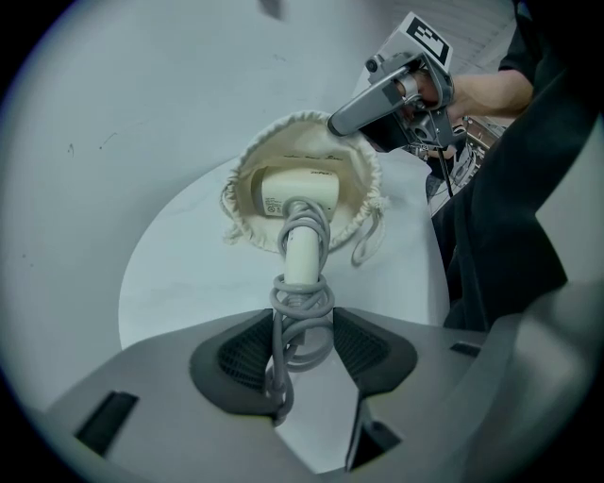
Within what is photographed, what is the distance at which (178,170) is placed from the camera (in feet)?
0.856

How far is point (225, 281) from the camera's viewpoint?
0.155 metres

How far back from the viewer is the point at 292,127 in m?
0.134

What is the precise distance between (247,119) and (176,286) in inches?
18.58

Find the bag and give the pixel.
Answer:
(356,179)

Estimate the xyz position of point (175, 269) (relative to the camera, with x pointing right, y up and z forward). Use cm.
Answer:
(-17.7, -3.8, 15.6)

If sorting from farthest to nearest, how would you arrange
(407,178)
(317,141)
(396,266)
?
1. (407,178)
2. (396,266)
3. (317,141)

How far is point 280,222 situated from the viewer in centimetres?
20.8

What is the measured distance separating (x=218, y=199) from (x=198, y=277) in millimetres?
163

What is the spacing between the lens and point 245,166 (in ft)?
0.475

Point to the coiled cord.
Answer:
(302, 304)

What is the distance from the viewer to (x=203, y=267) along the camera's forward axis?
0.163 metres

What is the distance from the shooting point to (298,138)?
15.0cm

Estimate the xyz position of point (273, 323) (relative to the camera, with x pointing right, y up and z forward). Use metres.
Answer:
(-0.021, -0.056, 0.089)

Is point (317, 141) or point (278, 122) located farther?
point (317, 141)

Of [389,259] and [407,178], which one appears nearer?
[389,259]

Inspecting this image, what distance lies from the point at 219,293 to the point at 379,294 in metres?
0.189

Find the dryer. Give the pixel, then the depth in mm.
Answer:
(301, 192), 176 mm

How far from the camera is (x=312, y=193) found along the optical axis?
0.176m

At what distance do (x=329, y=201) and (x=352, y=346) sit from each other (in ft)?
0.520
